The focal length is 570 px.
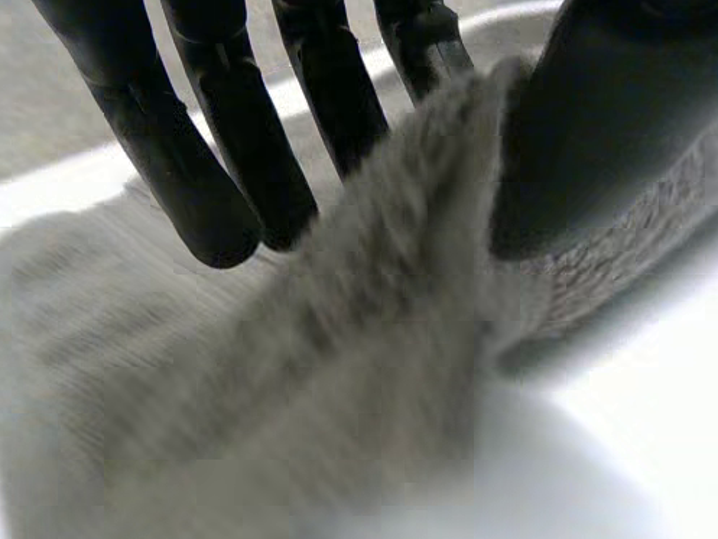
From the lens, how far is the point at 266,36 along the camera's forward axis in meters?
0.725

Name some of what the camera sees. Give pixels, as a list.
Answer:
- cloth (354, 383)

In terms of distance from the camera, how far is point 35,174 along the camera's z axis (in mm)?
586

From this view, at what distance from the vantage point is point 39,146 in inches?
23.79

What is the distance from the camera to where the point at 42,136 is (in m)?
0.604

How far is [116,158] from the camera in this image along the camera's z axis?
1.912 feet

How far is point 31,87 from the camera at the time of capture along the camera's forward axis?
58.7 cm

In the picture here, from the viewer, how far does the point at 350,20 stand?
788mm

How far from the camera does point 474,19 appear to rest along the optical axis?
922 millimetres
